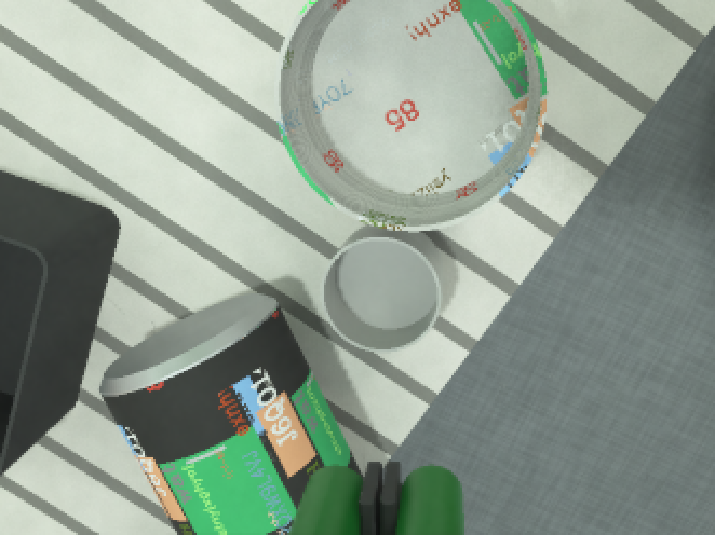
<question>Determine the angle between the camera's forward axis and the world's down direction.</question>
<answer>Approx. 19°.</answer>
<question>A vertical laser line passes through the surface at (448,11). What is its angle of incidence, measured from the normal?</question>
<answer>Approx. 0°.</answer>
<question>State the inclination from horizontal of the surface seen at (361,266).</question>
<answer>Approx. 0°.</answer>
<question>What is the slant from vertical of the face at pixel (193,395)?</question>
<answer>Approx. 74°.</answer>
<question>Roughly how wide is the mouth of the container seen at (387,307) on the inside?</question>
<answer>Approx. 1.7 inches.</answer>
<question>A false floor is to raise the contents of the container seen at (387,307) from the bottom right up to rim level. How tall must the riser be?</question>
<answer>Approx. 0.9 inches.</answer>
